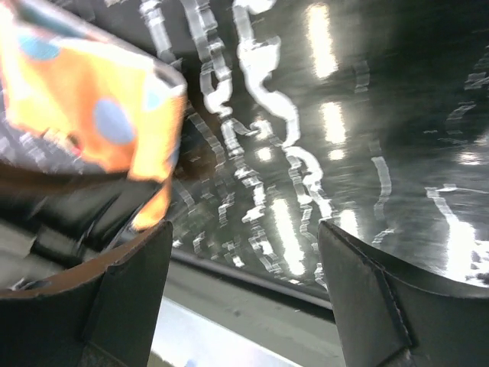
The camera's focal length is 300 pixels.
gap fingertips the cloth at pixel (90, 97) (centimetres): 19.5
